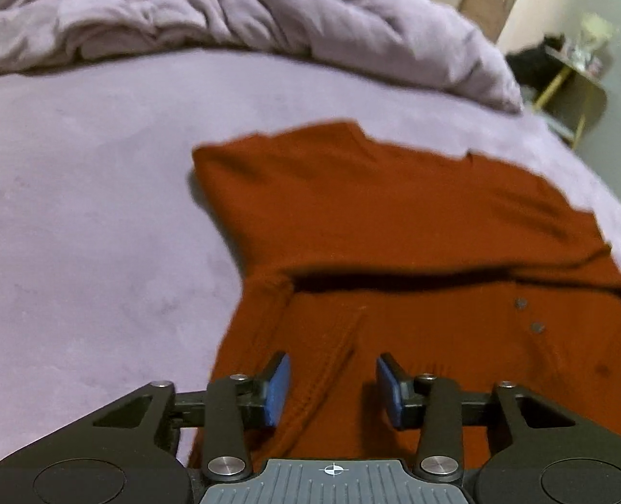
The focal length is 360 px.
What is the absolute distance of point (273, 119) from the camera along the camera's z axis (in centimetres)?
38.0

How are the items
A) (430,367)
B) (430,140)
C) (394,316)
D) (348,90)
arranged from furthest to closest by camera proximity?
(348,90) → (430,140) → (394,316) → (430,367)

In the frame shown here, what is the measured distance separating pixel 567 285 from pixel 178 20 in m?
0.646

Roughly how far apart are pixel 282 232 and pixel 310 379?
0.327 feet

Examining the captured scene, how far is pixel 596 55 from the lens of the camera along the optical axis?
1338 millimetres

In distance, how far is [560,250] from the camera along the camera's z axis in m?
0.304

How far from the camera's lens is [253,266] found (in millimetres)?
213

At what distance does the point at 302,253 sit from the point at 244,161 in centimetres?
10.7

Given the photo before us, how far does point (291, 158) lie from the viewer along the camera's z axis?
28.7 cm

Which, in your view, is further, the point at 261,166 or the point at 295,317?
the point at 261,166

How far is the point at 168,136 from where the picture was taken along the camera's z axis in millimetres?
323

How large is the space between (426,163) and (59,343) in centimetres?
36.9

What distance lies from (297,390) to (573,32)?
2877 millimetres

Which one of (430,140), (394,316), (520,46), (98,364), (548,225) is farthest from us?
(520,46)

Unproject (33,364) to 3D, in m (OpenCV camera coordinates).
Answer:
(-0.153, 0.058, 0.147)

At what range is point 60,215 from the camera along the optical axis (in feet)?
0.738

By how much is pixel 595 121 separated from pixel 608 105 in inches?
6.05

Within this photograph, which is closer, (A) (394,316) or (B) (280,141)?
(A) (394,316)

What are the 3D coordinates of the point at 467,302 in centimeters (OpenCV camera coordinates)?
(10.9, 3.5, 23.3)

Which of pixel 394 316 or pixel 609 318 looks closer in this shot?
pixel 394 316

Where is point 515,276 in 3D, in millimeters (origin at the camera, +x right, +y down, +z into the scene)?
(168, 18, 262)

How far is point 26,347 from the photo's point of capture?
0.152 metres

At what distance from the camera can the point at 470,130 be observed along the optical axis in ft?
1.651
